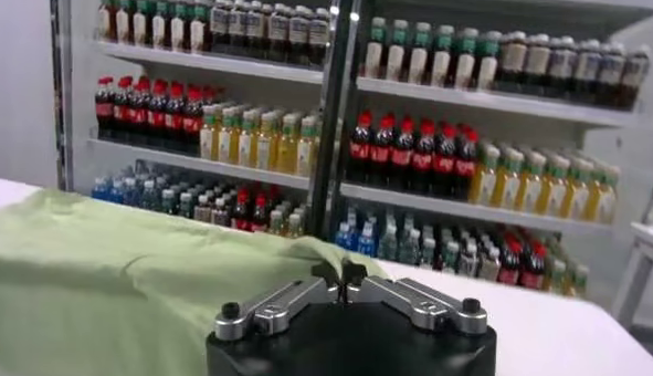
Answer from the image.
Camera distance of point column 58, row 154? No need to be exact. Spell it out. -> one hundred thirty-eight centimetres
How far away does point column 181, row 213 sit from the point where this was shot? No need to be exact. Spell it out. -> one hundred forty-three centimetres
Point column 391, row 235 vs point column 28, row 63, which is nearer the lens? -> point column 391, row 235
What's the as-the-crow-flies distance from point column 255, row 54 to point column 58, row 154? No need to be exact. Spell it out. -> eighty-four centimetres
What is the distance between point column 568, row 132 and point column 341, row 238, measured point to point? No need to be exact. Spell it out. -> one hundred one centimetres
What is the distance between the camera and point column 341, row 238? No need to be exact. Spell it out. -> one hundred thirty-one centimetres
